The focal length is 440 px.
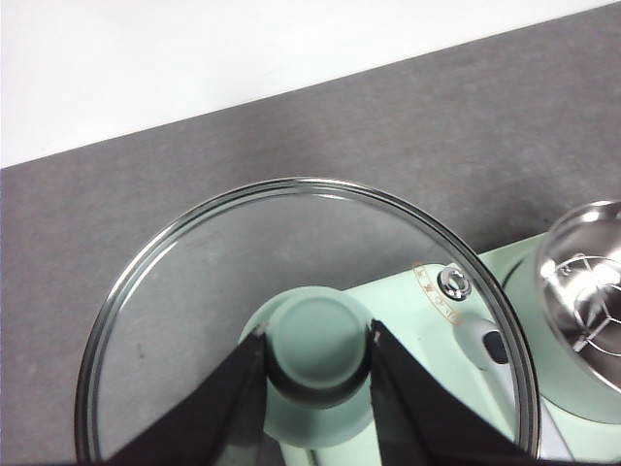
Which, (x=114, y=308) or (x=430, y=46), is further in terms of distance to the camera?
(x=430, y=46)

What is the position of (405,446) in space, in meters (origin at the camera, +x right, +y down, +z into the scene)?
(0.015, 0.037, 0.076)

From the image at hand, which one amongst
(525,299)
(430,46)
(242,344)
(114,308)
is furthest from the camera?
(430,46)

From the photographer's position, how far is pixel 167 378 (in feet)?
1.22

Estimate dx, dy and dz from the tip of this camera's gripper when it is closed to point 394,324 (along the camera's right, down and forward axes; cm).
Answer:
(5.4, 3.6, 19.4)

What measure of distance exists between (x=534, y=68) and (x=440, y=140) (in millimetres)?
183

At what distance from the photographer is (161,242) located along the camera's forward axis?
0.17 metres

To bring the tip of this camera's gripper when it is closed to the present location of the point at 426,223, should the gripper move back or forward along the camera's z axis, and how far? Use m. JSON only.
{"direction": "forward", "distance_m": 0.058}

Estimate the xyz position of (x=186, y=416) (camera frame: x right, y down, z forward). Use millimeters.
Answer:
(-23, 33, 79)

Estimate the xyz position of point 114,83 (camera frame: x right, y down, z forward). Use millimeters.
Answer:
(-228, -167, 496)

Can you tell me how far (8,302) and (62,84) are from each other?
238 millimetres

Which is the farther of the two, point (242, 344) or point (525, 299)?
point (525, 299)

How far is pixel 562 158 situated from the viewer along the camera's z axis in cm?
53.4

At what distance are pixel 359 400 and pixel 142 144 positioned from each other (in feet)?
1.72

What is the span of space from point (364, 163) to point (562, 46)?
343 mm

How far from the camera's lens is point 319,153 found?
547mm

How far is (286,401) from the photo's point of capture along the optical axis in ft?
0.39

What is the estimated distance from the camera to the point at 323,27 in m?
0.53

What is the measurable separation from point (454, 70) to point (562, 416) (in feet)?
1.45

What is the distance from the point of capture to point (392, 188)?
0.52 metres

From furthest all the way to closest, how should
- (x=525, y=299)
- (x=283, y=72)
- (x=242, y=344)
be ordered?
(x=283, y=72) > (x=525, y=299) > (x=242, y=344)

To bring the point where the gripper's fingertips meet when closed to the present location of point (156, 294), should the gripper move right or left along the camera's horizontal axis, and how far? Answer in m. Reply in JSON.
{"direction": "left", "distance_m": 0.064}

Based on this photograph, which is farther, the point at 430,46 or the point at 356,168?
the point at 430,46

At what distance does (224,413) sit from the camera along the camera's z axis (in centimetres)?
7.9

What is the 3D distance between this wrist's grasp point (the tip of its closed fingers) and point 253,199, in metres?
0.08

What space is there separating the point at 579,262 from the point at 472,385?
0.15m

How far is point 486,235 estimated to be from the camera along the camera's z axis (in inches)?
19.32
